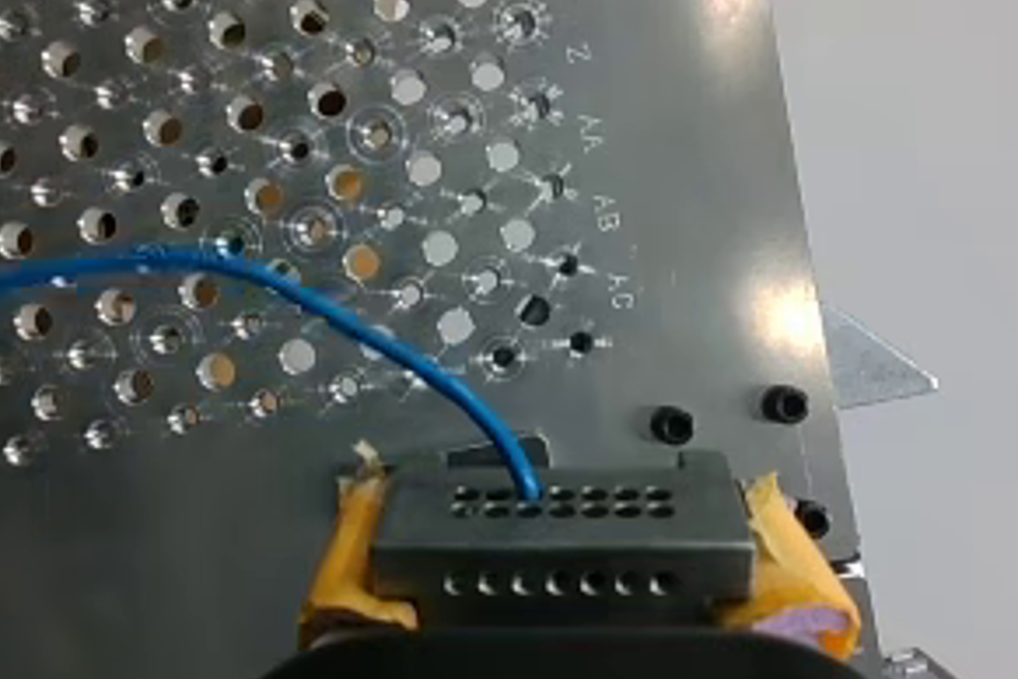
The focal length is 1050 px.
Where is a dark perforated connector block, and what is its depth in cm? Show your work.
Position in the image: (627, 551)
Endpoints: (375, 543), (749, 536)
Span in pixels = sqrt((749 - 375)^2 + (543 - 536)^2) = 374 px
Real span ≈ 3.9 cm
Distance = focal length * real span / span in pixels = 1050 * 3.9 / 374 = 10.9 cm
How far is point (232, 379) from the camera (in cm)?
26.0
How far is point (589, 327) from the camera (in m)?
0.265
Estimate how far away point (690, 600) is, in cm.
11.0
